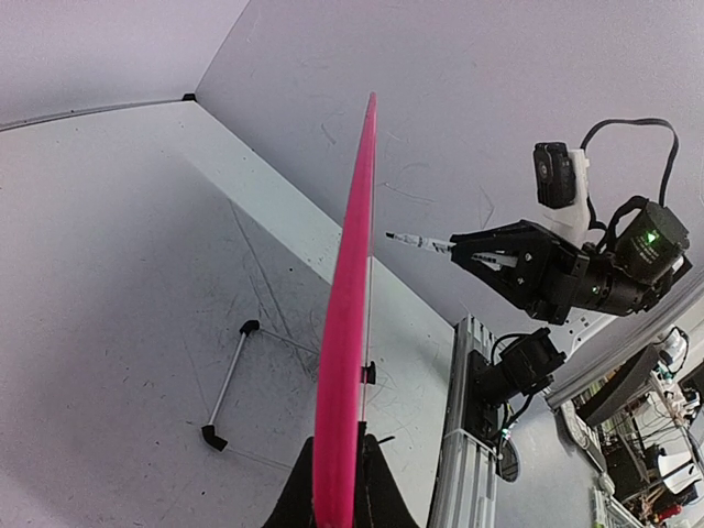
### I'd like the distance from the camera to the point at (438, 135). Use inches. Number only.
24.5

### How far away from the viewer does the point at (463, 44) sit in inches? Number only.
21.6

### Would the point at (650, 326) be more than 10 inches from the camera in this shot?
Yes

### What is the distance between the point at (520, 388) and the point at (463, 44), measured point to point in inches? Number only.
22.3

